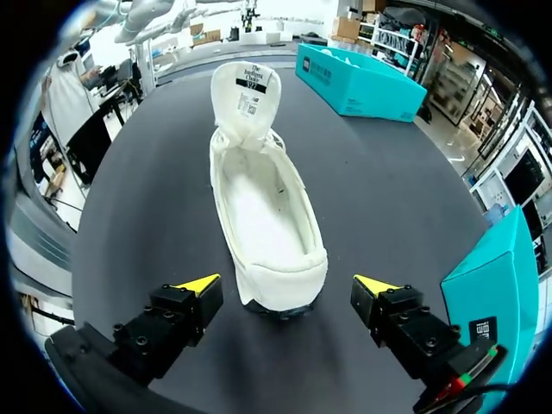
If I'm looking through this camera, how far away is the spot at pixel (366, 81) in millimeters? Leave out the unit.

310

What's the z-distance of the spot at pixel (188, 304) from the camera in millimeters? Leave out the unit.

66

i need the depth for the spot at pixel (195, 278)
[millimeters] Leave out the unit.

187

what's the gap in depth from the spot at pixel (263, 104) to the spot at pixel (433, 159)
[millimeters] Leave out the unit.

202

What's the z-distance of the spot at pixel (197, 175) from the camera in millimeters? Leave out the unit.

265

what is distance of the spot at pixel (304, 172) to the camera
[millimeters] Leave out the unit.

282

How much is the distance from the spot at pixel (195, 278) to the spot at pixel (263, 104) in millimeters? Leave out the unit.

206

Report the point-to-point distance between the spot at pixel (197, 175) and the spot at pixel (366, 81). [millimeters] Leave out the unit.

410

